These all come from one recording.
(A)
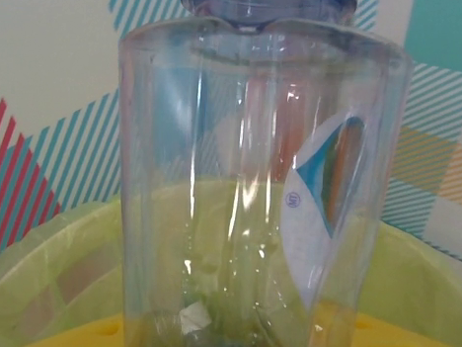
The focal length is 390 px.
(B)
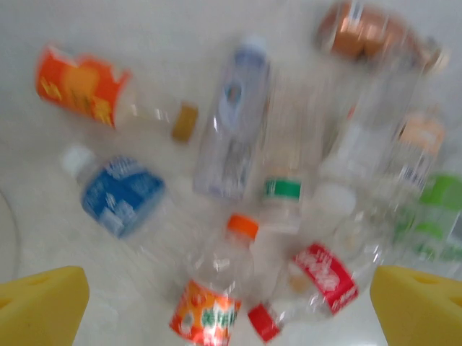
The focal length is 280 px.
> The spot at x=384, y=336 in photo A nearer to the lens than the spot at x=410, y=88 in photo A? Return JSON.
{"answer": true}
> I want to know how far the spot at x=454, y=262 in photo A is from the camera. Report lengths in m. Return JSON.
{"answer_m": 0.540}
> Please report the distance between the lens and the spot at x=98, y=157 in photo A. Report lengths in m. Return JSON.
{"answer_m": 0.295}
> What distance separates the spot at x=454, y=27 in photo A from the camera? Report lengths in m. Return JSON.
{"answer_m": 0.406}
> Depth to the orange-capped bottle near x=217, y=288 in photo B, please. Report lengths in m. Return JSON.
{"answer_m": 0.235}
